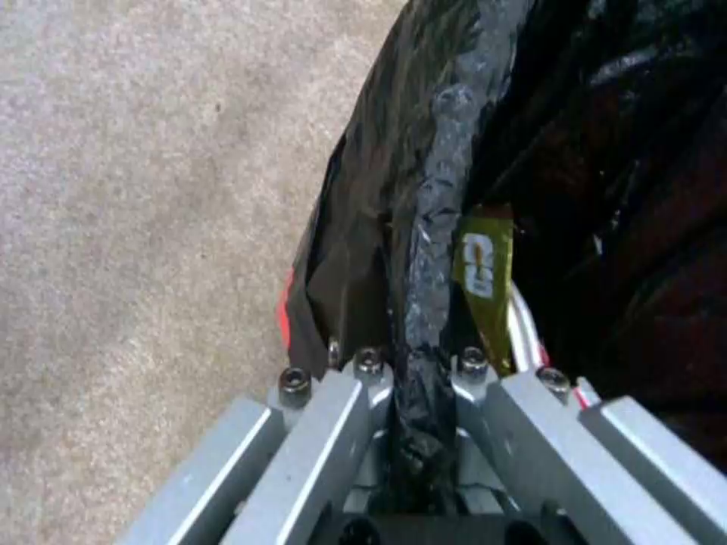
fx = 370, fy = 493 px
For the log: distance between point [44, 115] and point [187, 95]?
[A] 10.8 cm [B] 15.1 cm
A
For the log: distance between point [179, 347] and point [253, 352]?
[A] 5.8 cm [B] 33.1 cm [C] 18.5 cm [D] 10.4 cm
A
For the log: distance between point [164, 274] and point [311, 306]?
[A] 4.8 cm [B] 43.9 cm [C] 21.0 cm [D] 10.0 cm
C
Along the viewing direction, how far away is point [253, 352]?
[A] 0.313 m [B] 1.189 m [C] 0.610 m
A
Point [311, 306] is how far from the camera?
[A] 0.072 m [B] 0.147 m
B
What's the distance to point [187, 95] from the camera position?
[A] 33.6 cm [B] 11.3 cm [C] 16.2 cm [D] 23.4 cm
A
